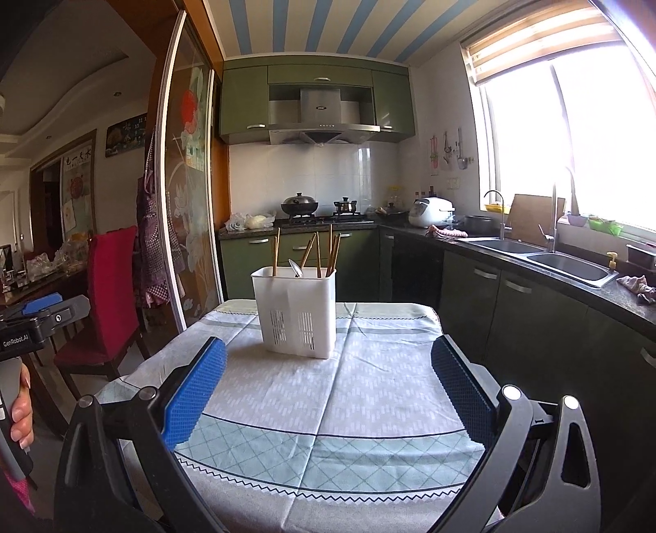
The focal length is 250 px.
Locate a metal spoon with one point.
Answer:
(294, 267)

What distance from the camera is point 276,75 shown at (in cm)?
165.1

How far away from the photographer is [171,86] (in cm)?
81.2

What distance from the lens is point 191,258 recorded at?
127.1cm

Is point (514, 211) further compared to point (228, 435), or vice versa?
point (514, 211)

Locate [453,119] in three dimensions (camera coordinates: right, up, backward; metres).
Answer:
(1.000, 1.188, -1.541)

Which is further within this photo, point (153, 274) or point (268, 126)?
point (268, 126)

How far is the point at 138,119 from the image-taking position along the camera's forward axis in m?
1.770

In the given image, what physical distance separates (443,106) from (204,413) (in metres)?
2.347

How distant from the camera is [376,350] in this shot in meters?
0.459

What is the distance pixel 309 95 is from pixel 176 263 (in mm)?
1781

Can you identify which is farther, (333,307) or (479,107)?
(479,107)

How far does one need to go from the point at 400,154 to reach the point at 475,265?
1.865m

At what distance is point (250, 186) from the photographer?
223.7 centimetres

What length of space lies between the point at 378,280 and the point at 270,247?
93.1 cm

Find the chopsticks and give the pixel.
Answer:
(318, 253)

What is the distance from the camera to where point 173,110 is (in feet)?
2.946

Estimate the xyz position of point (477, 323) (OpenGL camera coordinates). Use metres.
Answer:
(0.652, -0.225, -0.929)

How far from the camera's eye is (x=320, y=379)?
0.387 m
